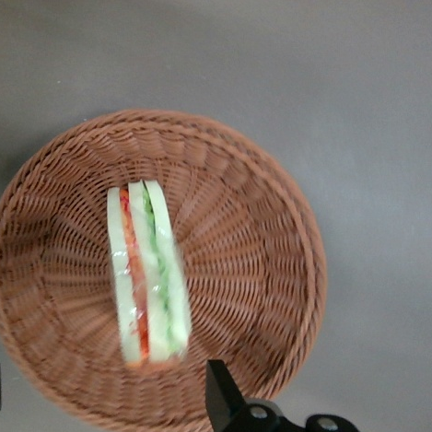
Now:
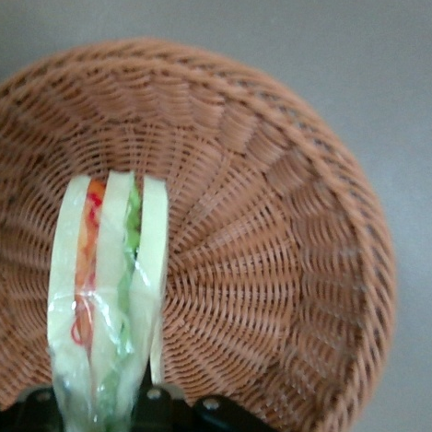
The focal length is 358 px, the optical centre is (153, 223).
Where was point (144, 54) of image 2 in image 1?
[126, 120]
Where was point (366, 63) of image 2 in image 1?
[270, 91]
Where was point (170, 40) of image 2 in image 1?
[137, 101]
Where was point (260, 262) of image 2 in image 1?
[233, 239]
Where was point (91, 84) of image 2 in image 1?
[94, 144]
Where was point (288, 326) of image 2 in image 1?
[264, 280]
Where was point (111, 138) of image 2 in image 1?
[112, 176]
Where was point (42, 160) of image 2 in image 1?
[64, 202]
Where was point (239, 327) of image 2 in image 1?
[229, 289]
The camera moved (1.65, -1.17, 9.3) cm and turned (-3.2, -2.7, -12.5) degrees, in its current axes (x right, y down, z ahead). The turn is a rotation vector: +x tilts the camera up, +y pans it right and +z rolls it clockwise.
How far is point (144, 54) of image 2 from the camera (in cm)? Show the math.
Match in image 1: (126, 120)
Lens distortion: small
Corrected for the turn = (126, 120) rotated by (3.2, 2.7, 12.5) degrees = (168, 97)
Shift in y = 97 − 54 = 43 px
Pixels from centre = 97 − 223 = -126 px
Depth = (focal length × move down − pixels from centre × move ahead) ÷ shift = (358 × (-1.17) − (-126) × 9.3) ÷ 43 = (-418.86 − (-1171.8)) ÷ 43 = 752.94 ÷ 43 = 17.5 cm
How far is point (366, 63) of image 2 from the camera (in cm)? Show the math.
Match in image 1: (270, 91)
Lens distortion: small
Corrected for the turn = (270, 91) rotated by (3.2, 2.7, 12.5) degrees = (321, 97)
Shift in x = 321 − 366 = -45 px
Pixels from centre = 321 − 153 = 168 px
Depth = (focal length × move right − pixels from centre × move ahead) ÷ shift = (358 × 1.65 − 168 × 9.3) ÷ (-45) = (590.7 − 1562.4) ÷ (-45) = -971.7 ÷ (-45) = 21.6 cm
